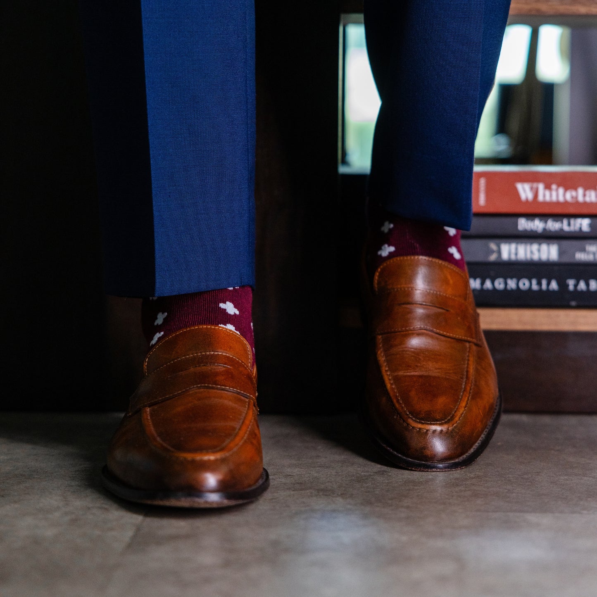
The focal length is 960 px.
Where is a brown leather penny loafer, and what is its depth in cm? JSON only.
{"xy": [427, 367], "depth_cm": 71.4}
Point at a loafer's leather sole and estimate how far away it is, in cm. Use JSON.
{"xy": [185, 495], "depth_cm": 59.6}
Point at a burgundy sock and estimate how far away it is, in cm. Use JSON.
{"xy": [199, 312], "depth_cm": 69.6}
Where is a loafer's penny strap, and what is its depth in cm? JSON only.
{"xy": [194, 378], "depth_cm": 66.0}
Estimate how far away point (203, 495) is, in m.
0.596
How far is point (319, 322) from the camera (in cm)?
85.7
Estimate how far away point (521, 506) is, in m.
0.626
